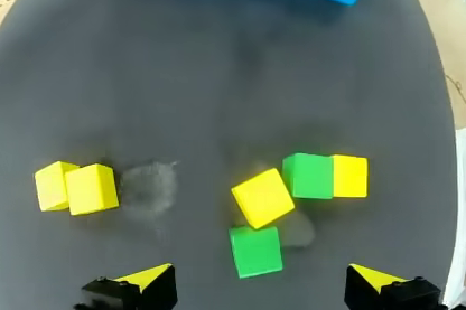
On screen, must the faint grey scuff move down or up to reach the loose green cube at [257, 251]?
(A) up (B) down

B

If the robot picked up the loose green cube at [257, 251], would it need to carry it left or right to reach the faint grey scuff?
(A) right (B) left

B

With the gripper camera view in mind, would the tilted yellow cube at [263, 197] be narrower than 5 cm?
(A) No (B) Yes

B

quick one: does the tilted yellow cube at [263, 197] move right or left to get to the faint grey scuff?
(A) right (B) left

B

is a 2 cm opening between the fingers wide enough for the loose green cube at [257, 251]?
(A) No (B) Yes

A

